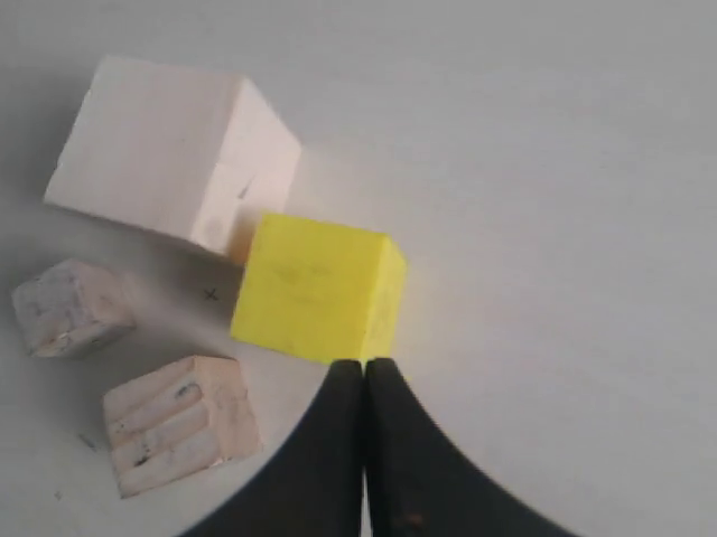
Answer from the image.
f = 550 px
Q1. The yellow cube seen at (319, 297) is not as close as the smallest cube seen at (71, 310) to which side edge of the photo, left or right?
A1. Left.

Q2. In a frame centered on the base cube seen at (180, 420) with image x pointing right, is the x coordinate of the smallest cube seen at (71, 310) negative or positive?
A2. Negative.

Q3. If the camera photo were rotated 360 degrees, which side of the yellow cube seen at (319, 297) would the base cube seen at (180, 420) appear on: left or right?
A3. Left.

